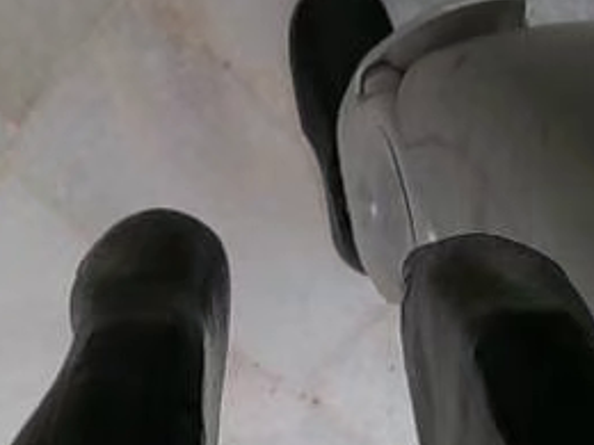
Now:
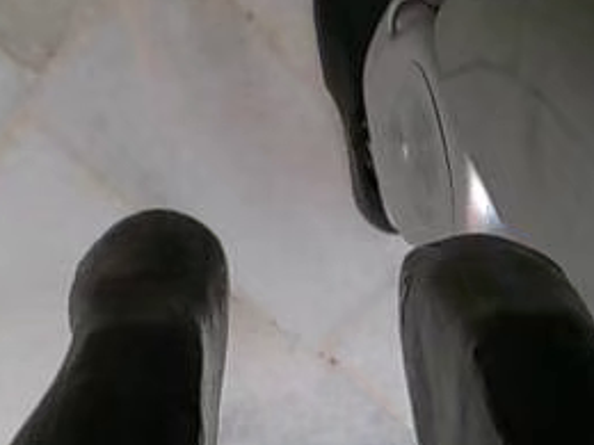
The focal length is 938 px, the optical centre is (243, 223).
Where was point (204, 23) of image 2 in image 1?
[182, 73]
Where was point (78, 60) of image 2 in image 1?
[59, 110]
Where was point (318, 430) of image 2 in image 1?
out of view
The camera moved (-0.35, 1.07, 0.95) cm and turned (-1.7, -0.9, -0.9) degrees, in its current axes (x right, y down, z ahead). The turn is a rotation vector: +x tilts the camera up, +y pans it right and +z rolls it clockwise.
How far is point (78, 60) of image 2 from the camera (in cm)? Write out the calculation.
Match in image 1: (59, 110)
Lens distortion: small
Without the rotation = (59, 110) rotated by (1.7, 0.9, 0.9) degrees = (76, 79)
Disparity in y = 79 − 60 = 19 px
Pixels from centre = 79 − 223 = -144 px
Depth = (focal length × move down − pixels from centre × move ahead) ÷ disparity = (938 × 1.07 − (-144) × 0.95) ÷ 19 = (1003.66 − (-136.8)) ÷ 19 = 1140.46 ÷ 19 = 60.0 cm
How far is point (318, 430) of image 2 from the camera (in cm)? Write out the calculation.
Match in image 1: out of view, so can't triangulate
Depth ≈ 65.0 cm
